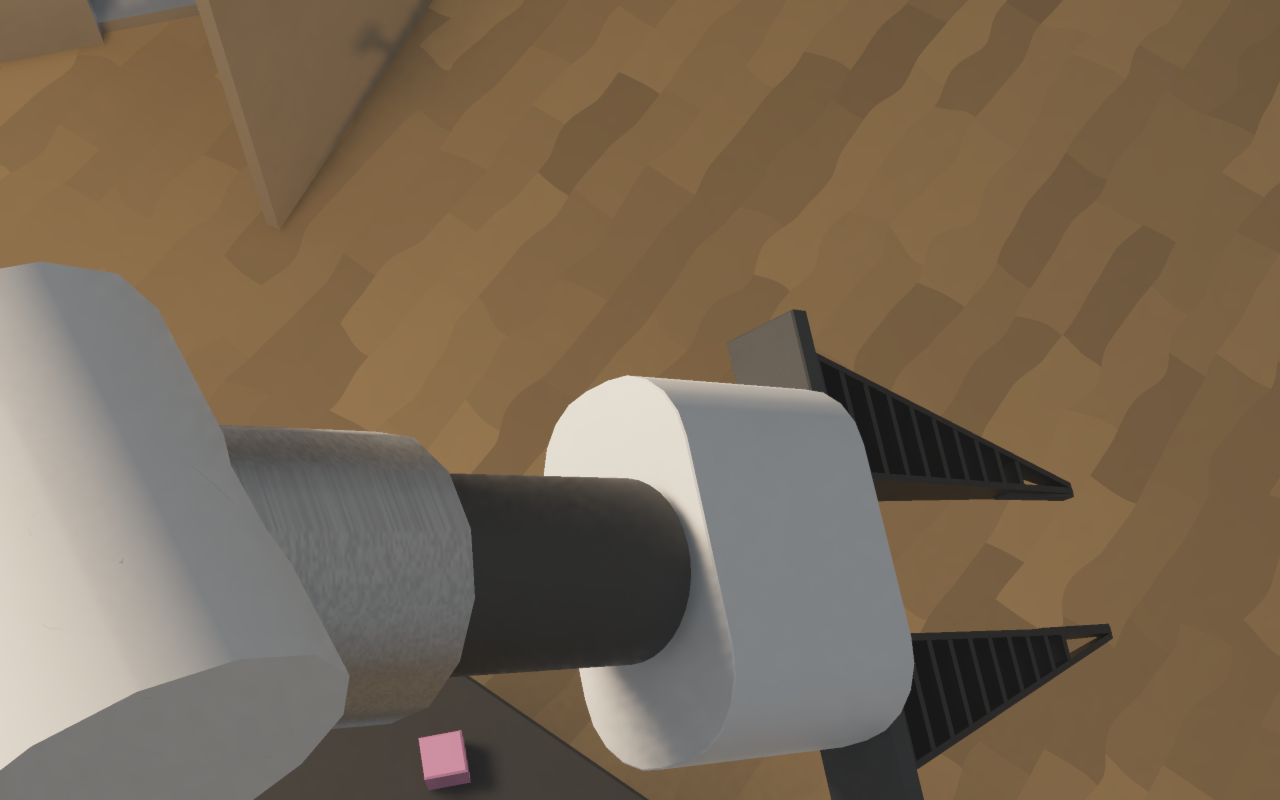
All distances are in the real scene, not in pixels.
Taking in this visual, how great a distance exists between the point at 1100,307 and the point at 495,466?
1.922 ft

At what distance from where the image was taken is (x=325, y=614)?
1.091 feet

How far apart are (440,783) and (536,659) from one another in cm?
48.6

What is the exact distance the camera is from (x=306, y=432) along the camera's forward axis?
354mm

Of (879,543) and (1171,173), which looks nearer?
(879,543)

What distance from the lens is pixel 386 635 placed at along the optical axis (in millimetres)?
343

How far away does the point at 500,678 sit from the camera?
5.371 feet

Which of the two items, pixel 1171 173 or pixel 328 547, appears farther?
pixel 1171 173

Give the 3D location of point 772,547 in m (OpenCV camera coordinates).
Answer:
(0.029, 0.032, 0.421)

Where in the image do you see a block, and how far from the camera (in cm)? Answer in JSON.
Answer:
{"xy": [444, 760], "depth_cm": 84.8}

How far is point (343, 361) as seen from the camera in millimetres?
1772

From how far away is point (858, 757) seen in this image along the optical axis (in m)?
0.454

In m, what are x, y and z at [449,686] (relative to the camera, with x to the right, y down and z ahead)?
(-0.088, 0.132, 0.883)

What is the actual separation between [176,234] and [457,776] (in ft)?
3.595

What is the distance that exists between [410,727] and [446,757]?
0.109 feet

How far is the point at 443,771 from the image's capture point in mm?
846

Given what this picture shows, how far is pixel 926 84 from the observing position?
1.915 m

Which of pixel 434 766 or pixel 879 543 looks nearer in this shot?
pixel 879 543
